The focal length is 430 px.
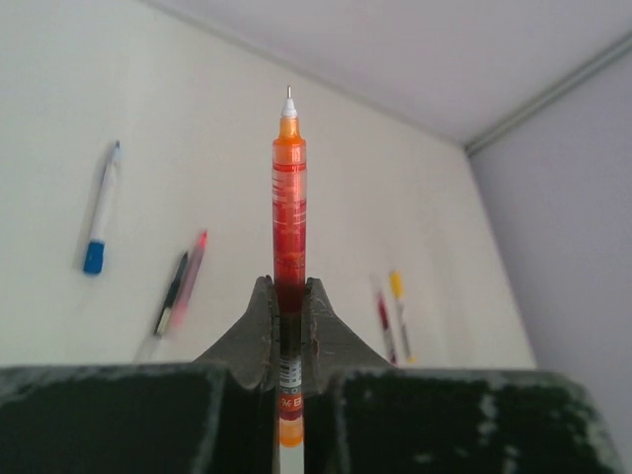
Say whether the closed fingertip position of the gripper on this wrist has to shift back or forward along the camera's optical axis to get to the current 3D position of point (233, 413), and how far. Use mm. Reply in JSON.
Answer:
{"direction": "back", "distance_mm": 108}

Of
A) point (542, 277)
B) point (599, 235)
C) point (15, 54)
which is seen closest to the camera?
point (15, 54)

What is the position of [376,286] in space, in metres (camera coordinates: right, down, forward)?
(0.092, 0.076, 0.654)

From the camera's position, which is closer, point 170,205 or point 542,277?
point 170,205

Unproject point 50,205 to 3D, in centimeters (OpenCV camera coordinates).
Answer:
(-26.9, -3.2, 41.6)

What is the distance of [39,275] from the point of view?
384 mm

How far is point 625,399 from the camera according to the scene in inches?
29.76

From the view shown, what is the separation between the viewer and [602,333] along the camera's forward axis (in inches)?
31.50

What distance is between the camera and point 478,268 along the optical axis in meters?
0.858

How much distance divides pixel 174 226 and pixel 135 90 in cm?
20.0

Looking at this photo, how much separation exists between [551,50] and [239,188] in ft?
2.322

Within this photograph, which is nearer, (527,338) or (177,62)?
(177,62)

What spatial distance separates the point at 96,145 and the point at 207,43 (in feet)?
0.963

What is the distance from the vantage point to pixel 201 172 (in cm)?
55.0

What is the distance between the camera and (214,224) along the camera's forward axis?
0.526 metres

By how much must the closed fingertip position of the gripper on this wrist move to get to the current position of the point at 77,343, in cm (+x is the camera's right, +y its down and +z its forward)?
(-21.2, 7.9, 23.0)

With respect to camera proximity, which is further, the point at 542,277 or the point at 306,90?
the point at 542,277

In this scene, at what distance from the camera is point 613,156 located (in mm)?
839

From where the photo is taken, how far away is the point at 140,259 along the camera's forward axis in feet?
1.474

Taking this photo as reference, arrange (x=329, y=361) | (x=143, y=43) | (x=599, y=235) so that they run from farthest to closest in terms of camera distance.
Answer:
(x=599, y=235) → (x=143, y=43) → (x=329, y=361)

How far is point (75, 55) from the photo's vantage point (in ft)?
1.683

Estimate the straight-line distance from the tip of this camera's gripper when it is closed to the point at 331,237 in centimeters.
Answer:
49.3

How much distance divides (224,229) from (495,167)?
0.767m

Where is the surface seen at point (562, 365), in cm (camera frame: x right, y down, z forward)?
(48.2, 25.3, 84.4)

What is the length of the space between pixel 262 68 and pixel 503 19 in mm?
447

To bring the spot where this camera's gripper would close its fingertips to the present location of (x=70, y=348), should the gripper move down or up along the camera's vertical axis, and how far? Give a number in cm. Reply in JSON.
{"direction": "down", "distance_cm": 8.3}

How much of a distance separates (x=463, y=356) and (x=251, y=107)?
0.533 meters
